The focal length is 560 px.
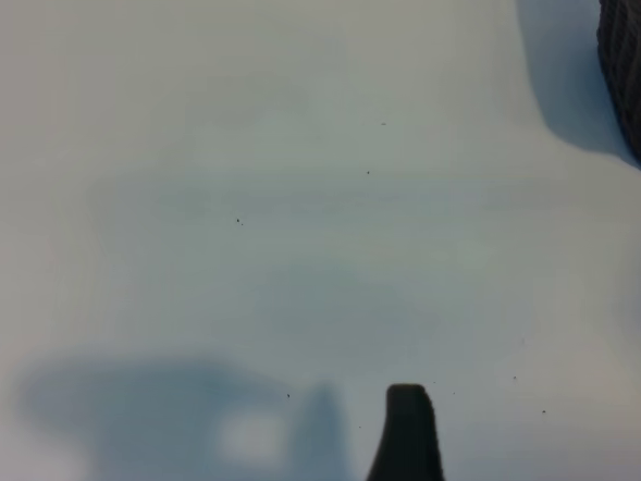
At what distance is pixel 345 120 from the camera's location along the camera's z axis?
304mm

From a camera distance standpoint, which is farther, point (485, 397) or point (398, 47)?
point (398, 47)

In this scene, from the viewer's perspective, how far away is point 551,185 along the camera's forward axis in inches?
11.34

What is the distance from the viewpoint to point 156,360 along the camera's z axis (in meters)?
0.24

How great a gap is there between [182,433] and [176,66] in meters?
0.20

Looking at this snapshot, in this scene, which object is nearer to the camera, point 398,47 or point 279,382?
point 279,382

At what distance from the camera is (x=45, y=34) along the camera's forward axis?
32.5cm

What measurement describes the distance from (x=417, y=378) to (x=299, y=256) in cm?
7.6

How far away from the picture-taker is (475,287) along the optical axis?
0.26 meters

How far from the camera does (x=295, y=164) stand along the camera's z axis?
288 mm

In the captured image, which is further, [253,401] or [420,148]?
[420,148]

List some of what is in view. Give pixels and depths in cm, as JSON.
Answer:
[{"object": "basket", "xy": [640, 74], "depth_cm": 27.3}]

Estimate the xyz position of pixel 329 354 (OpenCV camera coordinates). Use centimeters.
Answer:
(0.4, 4.9, 24.2)

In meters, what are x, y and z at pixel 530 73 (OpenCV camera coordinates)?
(0.122, -0.097, 0.326)

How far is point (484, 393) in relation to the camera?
0.24m

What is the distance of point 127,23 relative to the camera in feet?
1.09

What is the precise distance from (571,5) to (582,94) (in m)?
0.08

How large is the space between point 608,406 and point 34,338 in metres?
0.24
